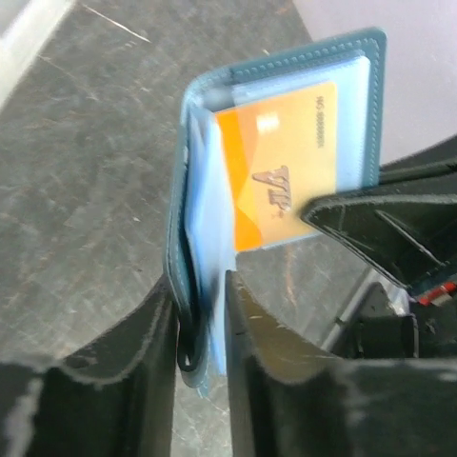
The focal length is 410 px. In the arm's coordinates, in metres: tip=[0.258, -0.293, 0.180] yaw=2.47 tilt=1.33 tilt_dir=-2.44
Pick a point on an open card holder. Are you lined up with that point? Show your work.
Open card holder: at (204, 190)
Where the gripper would land if lowered straight down: (41, 332)
Offset right in the image ≈ -0.018 m (measured parallel to the ground, though from here the point appears right of the landing spot)
Offset up in the image ≈ 0.021 m
Image right, in the arm's axes = (cos(yaw), sin(yaw)) = (cos(2.47), sin(2.47)) = (-0.783, 0.622)
Image up, in the arm's axes = (-sin(yaw), cos(yaw)) = (-0.622, -0.783)
Move = offset right × image right + offset up × image up = -0.018 × (-0.783, 0.622) + 0.021 × (-0.622, -0.783) = (0.001, -0.028) m
Goal = tip + move = (0.258, -0.293) + (0.001, -0.028) = (0.259, -0.321) m
Distance to move = √(0.001² + (-0.028)²) = 0.028 m
Lined up (within 0.02 m)? 0.028 ≥ 0.02, so no
